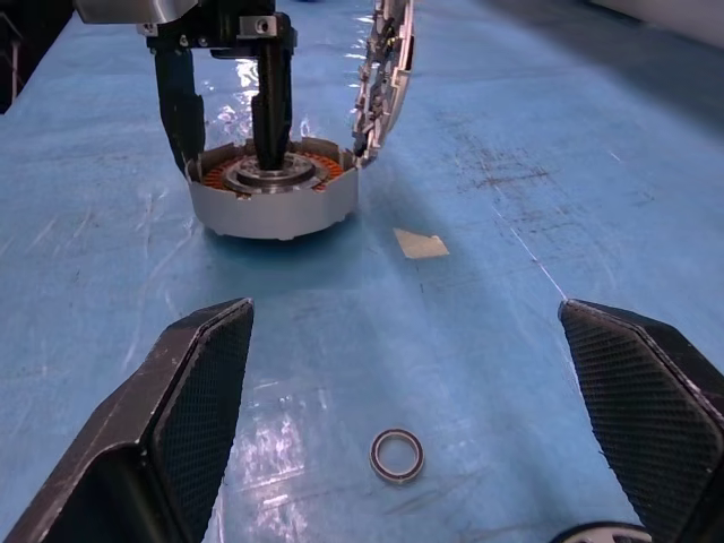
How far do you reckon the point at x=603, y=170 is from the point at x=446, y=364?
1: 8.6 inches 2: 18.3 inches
1
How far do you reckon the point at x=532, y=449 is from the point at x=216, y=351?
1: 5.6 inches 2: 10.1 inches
1
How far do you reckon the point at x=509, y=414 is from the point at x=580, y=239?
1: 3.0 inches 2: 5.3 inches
2
